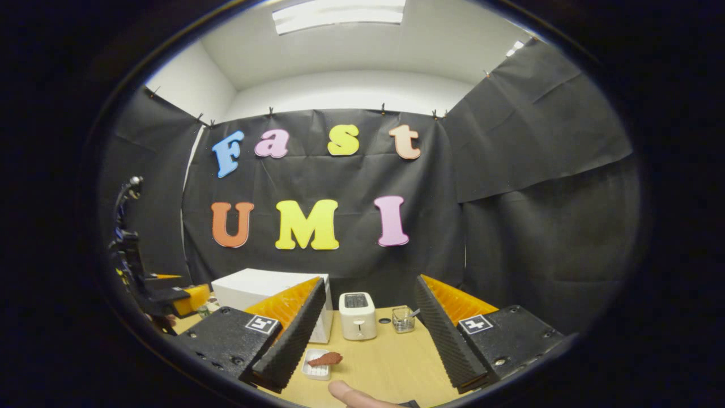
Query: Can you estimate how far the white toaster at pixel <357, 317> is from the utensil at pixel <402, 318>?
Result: They're about 0.197 meters apart.
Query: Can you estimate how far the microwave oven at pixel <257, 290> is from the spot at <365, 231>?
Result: They're about 0.644 meters apart.
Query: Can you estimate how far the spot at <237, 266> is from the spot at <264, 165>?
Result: They're about 0.726 meters apart.
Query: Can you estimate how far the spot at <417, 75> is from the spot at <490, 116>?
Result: They're about 1.559 meters apart.
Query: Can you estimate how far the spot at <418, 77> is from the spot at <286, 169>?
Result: They're about 1.900 meters apart.
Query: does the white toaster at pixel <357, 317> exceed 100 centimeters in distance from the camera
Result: no
